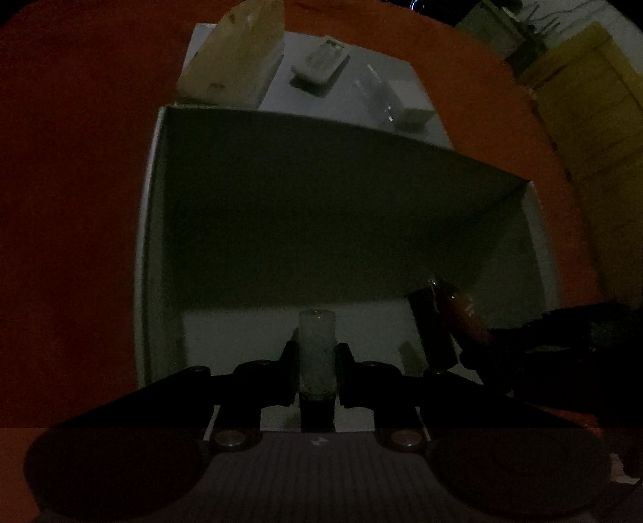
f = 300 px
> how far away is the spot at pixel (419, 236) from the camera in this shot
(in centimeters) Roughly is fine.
33 cm
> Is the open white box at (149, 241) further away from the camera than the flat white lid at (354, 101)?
nope
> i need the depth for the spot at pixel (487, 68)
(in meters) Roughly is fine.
0.59 m
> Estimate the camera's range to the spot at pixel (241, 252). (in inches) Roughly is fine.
10 in
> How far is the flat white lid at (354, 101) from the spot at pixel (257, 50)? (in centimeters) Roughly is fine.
13 cm
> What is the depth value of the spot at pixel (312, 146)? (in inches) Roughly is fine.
7 in
